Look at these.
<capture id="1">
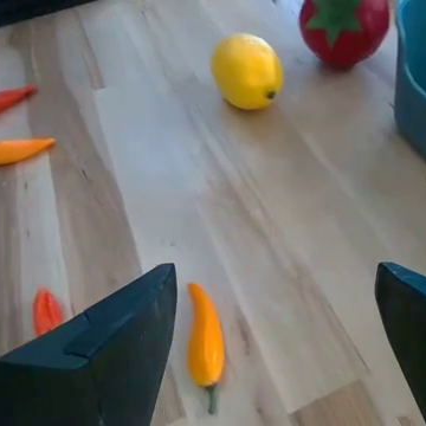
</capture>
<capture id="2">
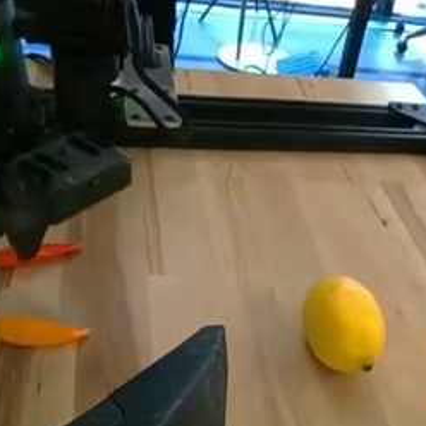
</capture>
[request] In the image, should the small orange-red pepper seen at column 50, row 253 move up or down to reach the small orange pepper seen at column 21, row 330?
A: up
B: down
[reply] B
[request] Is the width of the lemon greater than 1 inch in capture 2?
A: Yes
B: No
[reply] A
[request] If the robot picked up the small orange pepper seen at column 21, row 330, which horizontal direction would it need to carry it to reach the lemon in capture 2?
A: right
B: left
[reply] A
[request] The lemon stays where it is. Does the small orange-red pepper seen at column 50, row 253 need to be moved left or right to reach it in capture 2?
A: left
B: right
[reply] B
